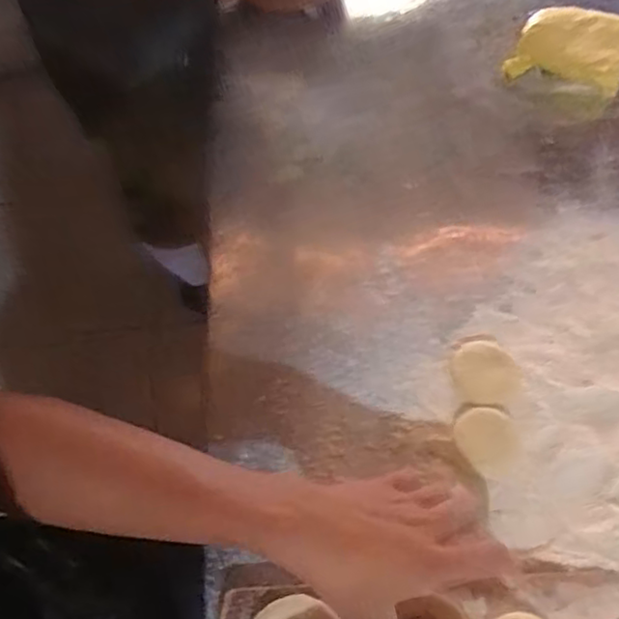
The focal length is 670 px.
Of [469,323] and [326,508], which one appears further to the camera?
[469,323]

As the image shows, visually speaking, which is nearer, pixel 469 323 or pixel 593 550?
pixel 593 550

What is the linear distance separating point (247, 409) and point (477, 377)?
0.187 meters

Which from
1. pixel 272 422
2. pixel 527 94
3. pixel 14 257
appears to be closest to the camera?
pixel 272 422

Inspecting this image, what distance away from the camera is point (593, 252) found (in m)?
0.588

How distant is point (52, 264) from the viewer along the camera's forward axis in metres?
1.647

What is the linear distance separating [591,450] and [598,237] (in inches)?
7.77

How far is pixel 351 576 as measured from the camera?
37.9 centimetres

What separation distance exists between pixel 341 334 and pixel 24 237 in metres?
1.330

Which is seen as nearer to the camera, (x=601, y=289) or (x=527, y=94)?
(x=601, y=289)

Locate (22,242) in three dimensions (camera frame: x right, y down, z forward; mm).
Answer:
(-715, -166, 1669)

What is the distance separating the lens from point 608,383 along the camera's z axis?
0.521 meters

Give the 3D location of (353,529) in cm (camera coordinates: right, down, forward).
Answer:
(2.6, 12.7, 38.6)

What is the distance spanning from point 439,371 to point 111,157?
73.4 centimetres

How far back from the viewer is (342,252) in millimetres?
600

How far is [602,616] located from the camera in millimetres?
448

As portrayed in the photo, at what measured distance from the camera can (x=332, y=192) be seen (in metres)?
0.625

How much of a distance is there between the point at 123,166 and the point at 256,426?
2.258ft

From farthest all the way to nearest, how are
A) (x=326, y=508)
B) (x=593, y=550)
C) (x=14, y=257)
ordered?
(x=14, y=257) > (x=593, y=550) > (x=326, y=508)

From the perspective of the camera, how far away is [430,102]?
2.185 feet

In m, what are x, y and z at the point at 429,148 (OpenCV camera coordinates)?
(0.116, -0.157, 0.650)

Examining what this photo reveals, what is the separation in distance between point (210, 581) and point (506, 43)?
57.8 cm

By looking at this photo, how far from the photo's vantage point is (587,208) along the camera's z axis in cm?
61.0
